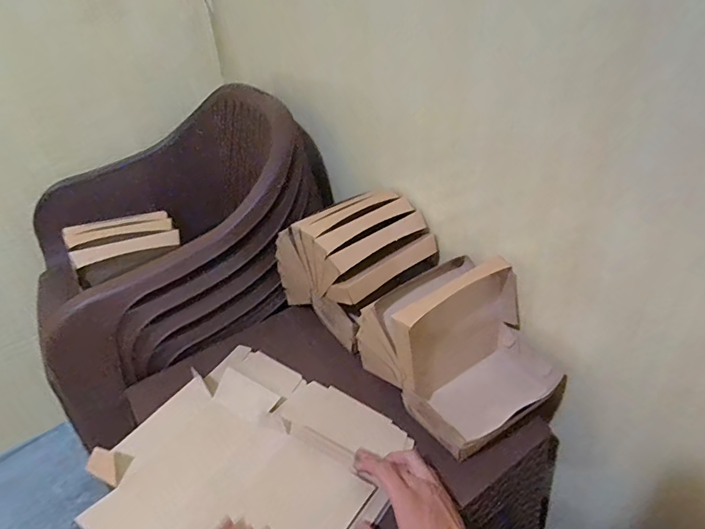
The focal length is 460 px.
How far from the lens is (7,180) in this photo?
1.227 m

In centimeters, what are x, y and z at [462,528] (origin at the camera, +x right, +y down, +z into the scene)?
(11.4, 27.3, 47.6)

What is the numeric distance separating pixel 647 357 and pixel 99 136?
133.3cm

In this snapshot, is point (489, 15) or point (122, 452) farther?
point (122, 452)

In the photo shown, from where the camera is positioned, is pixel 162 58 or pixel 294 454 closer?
pixel 294 454

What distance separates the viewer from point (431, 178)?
68.4 centimetres

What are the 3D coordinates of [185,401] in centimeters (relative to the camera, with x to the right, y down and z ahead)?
(-24.2, 19.7, 66.4)

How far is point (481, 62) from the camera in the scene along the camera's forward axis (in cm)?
53.1

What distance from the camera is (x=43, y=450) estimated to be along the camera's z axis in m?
1.326

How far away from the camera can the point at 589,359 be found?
1.903 feet

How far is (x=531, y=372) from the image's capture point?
641mm

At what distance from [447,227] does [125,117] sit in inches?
39.21

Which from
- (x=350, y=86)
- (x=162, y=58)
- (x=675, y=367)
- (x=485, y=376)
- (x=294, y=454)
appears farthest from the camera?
(x=162, y=58)

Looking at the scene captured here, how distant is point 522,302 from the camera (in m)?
0.636

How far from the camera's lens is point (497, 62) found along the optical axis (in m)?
0.513

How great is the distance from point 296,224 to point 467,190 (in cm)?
26.4

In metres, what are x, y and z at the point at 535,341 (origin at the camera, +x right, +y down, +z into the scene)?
(0.255, 0.107, 0.640)

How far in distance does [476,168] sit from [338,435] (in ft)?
1.300

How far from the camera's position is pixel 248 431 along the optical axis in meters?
0.602

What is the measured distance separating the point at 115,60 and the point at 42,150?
0.312 metres

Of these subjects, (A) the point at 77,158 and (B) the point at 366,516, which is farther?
(A) the point at 77,158

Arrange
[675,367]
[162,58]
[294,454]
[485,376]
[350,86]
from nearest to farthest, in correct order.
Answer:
[675,367], [294,454], [485,376], [350,86], [162,58]

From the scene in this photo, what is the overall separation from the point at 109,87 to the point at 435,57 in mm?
1012
